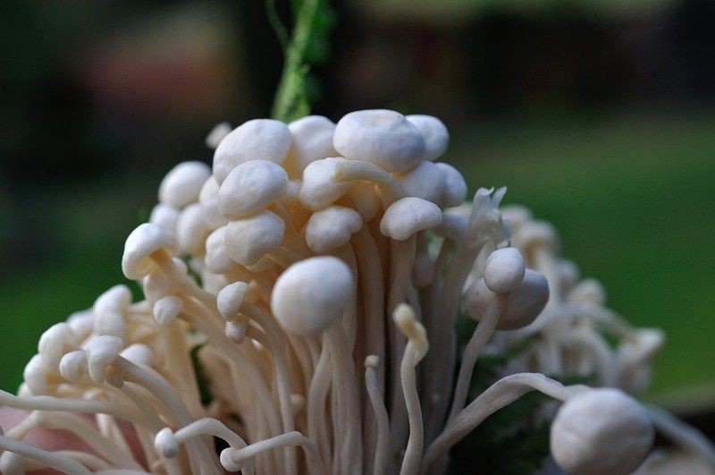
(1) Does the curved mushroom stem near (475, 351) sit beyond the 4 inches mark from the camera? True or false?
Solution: true
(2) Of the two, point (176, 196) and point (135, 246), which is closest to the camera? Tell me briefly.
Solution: Point (135, 246), it seems.
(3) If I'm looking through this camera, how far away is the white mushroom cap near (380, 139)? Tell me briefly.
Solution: The depth is 6.1 inches.
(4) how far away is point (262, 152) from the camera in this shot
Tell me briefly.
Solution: Roughly 6.2 inches from the viewpoint.
